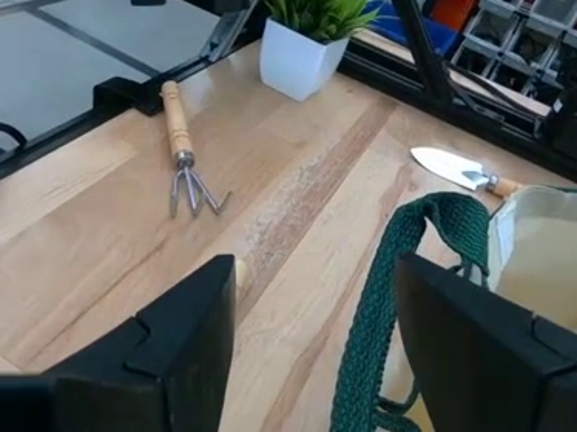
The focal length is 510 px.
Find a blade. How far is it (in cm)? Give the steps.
Location: (445, 164)
Edge pixels: (410, 151), (485, 180)
Apparent size = √((485 − 410)² + (180 − 151)²) = 80 px
Real size ≈ 7.3 cm
Depth = focal length × real size / apparent size = 510 × 7.3 / 80 = 46.5 cm
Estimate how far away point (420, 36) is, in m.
0.524
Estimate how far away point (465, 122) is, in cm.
54.4
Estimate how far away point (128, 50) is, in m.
2.167
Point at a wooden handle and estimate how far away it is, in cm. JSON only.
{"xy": [178, 133], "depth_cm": 38.9}
